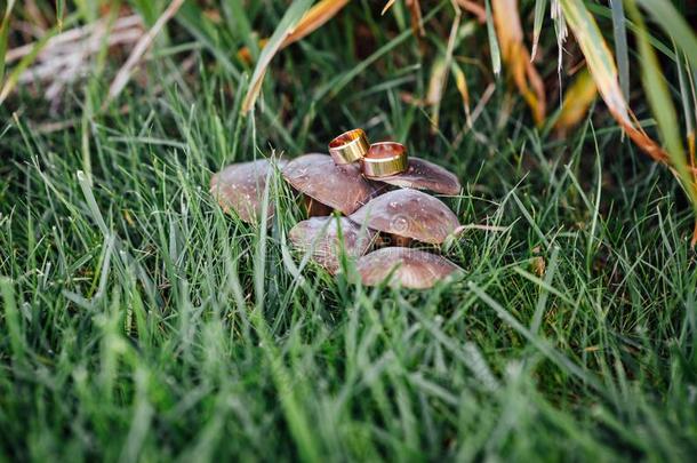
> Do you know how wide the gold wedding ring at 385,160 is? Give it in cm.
It measures about 2.2 cm.
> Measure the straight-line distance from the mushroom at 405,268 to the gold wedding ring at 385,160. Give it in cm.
I'd say 6.9 cm.
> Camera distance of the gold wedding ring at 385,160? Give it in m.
Around 0.523 m.
